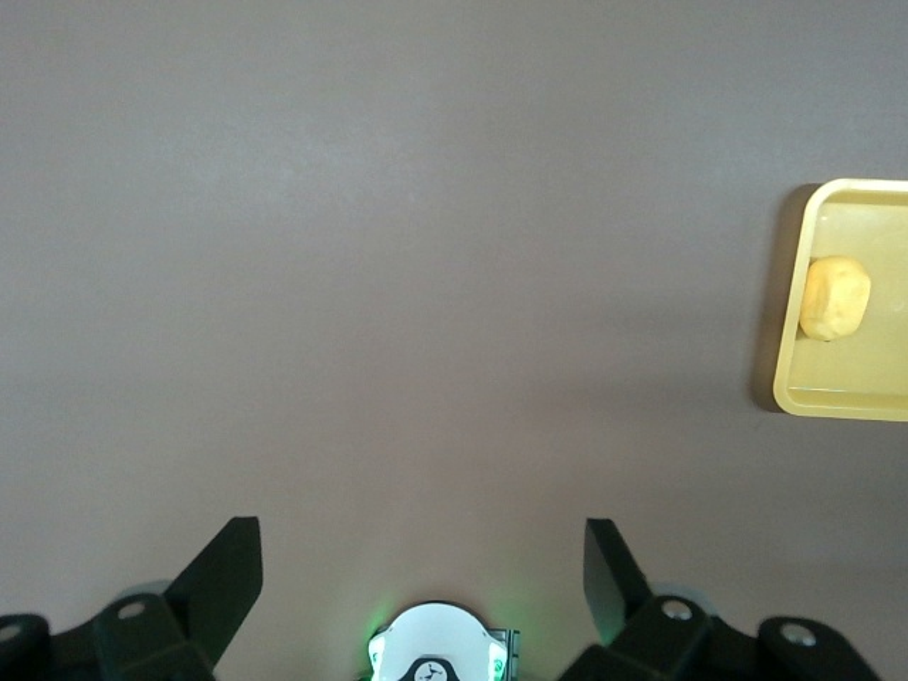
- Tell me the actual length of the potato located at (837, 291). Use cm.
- 8.7 centimeters
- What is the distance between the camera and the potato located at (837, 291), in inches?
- 22.2 inches
